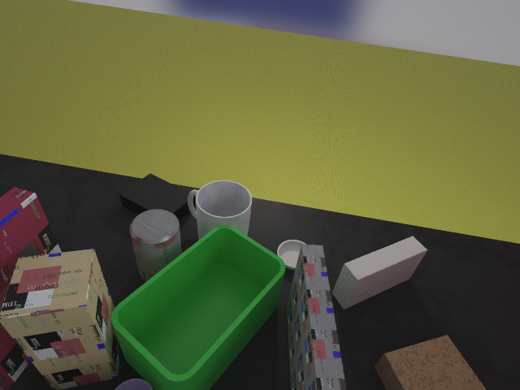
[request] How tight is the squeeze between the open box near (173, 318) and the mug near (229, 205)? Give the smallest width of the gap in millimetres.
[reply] 10
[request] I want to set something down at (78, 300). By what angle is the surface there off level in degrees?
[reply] 0
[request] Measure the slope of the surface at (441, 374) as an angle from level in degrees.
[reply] 0
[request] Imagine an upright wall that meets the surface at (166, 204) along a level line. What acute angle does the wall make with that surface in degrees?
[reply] 90
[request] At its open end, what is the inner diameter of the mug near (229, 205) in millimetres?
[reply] 92
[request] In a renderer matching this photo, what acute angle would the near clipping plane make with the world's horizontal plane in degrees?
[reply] 49
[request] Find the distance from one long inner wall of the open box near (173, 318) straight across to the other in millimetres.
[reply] 121
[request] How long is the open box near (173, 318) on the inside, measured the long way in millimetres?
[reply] 208
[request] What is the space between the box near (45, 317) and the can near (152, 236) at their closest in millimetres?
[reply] 80
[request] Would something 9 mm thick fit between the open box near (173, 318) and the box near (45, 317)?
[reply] no
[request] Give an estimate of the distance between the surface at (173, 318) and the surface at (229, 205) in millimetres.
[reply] 233
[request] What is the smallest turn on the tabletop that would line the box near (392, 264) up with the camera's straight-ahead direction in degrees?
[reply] 58
